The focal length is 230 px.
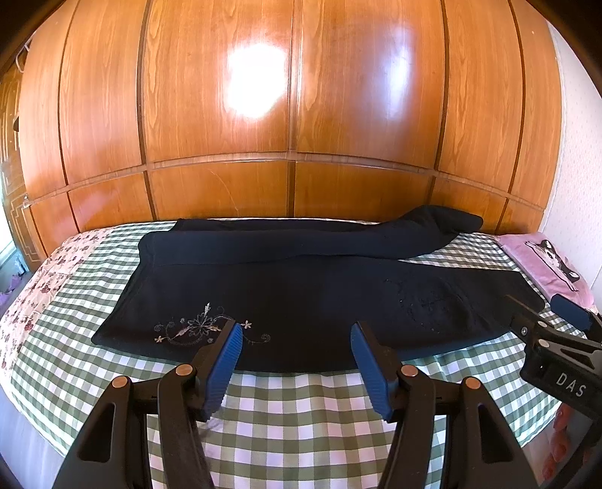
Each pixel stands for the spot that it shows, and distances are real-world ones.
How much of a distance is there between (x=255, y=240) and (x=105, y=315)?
0.297 meters

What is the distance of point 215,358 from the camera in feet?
0.277

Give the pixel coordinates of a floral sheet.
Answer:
(41, 286)

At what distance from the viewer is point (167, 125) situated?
0.472 m

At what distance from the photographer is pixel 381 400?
0.233 ft

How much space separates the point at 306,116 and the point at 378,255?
0.377 meters

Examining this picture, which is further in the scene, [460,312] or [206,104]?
[206,104]

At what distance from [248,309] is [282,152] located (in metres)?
0.412

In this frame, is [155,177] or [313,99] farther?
[155,177]

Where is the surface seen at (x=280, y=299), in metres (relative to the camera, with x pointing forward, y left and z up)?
(0.332, 0.023, -0.056)

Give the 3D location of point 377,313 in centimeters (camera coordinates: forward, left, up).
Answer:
(31.5, -11.7, -7.6)

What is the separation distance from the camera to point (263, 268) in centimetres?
38.9

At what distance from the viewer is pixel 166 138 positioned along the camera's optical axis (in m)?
0.491

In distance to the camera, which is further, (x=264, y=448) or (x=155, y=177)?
(x=155, y=177)

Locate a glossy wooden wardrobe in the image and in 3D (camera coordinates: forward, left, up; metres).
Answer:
(294,113), at (0.487, 0.006, 0.363)

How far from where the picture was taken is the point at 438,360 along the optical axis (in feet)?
0.822

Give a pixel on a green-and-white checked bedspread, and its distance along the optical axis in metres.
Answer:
[294,406], 0.205 metres

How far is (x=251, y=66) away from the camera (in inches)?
16.04

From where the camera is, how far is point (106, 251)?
0.416 metres

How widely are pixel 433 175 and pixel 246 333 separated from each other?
662mm

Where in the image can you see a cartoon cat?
(553, 263)
